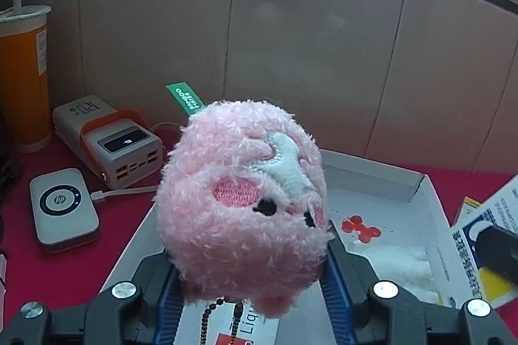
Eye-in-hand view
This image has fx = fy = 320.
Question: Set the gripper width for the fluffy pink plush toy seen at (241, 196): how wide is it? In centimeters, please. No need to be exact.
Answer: 5

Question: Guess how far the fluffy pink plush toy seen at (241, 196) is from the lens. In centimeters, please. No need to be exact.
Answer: 9

